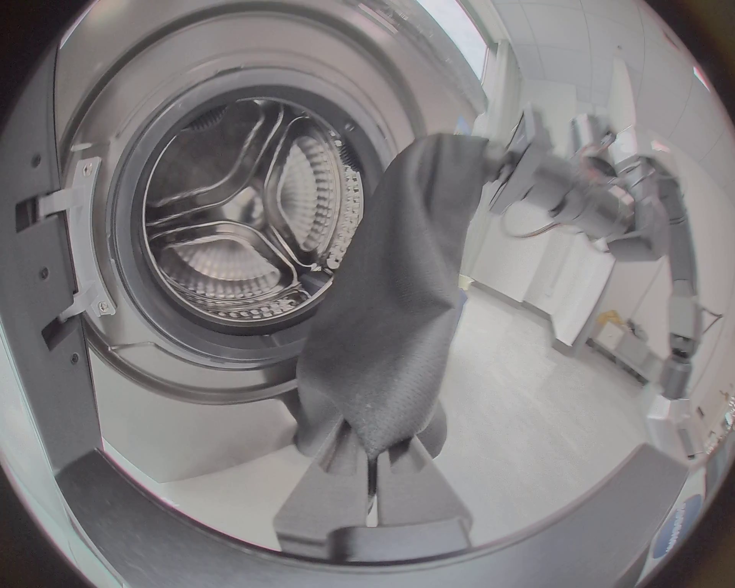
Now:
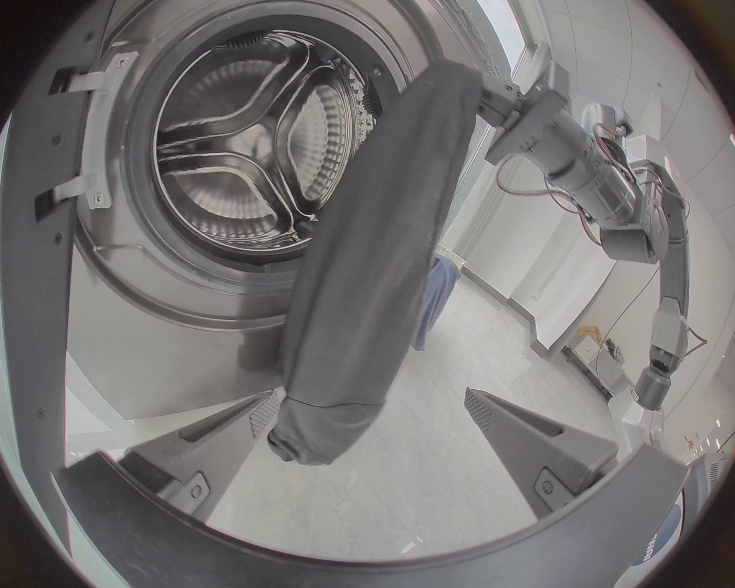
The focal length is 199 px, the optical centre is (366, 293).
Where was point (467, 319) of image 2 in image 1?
[483, 333]
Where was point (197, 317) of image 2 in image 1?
[217, 393]
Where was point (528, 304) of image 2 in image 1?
[542, 303]
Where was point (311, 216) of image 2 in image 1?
[312, 266]
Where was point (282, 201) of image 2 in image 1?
[282, 256]
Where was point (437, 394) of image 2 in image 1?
[463, 420]
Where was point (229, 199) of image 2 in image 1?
[231, 261]
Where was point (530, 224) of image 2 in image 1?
[528, 223]
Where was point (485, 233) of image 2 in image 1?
[486, 241]
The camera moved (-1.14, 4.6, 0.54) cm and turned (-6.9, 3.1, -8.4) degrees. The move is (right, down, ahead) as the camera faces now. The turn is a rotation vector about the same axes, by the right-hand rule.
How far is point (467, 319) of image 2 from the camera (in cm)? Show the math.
Same point in image 1: (483, 333)
Lens distortion: too large to triangulate
Depth ≈ 123.4 cm
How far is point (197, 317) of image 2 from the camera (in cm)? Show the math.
Same point in image 1: (217, 393)
Lens distortion: too large to triangulate
Depth ≈ 19.7 cm
